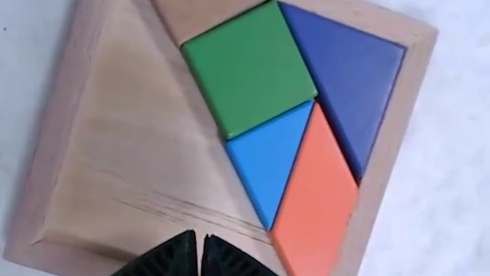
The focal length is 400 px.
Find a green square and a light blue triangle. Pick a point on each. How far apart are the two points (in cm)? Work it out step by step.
Green square: at (250, 67), depth ≈ 13.3 cm
Light blue triangle: at (273, 156), depth ≈ 13.5 cm
Difference in the image plane ≈ 3.1 cm
Depth difference = 13.5 - 13.3 = 0.2 cm
Total distance = √(difference in the image plane² + depth difference²) = √(3.1² + 0.2²) = 3.1 cm
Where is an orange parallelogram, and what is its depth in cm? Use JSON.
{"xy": [317, 210], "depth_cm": 13.8}
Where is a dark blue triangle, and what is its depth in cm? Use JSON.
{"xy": [348, 71], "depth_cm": 13.6}
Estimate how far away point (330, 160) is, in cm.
13.7
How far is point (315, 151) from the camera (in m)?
0.14
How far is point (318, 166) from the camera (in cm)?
13.7
